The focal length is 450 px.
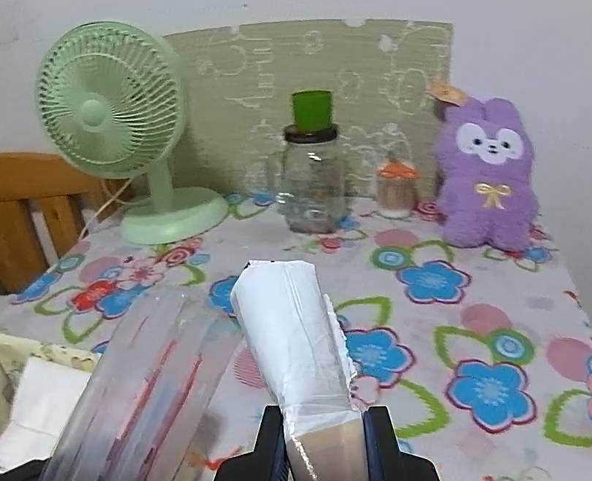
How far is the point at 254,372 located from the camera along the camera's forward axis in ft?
1.266

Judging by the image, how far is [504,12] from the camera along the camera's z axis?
1.754 ft

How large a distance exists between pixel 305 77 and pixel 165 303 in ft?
1.892

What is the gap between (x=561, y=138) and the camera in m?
0.591

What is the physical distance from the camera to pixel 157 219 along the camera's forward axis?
25.66 inches

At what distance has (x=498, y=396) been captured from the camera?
0.331m

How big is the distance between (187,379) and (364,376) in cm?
25.5

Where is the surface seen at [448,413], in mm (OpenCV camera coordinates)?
(121, 135, 323)

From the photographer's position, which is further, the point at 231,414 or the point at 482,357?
the point at 482,357

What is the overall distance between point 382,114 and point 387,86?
0.149ft

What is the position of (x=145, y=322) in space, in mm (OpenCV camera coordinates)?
(-52, 27, 146)

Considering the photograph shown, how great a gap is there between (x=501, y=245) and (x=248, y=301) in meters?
0.487

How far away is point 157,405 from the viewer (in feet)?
0.431

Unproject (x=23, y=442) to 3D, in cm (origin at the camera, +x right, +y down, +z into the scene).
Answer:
(-17.7, 12.0, 22.7)

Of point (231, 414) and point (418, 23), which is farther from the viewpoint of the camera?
point (418, 23)

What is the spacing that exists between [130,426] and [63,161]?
798 millimetres

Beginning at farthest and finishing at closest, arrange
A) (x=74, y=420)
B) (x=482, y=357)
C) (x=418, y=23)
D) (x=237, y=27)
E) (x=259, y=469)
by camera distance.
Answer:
(x=237, y=27), (x=418, y=23), (x=482, y=357), (x=74, y=420), (x=259, y=469)

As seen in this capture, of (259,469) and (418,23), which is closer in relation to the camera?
(259,469)

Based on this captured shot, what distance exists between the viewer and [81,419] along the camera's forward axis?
0.398 feet

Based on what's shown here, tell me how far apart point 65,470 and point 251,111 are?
2.140ft

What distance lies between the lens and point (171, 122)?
527 mm

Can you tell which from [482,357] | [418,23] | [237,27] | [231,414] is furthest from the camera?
[237,27]

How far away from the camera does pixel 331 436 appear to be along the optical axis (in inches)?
3.99
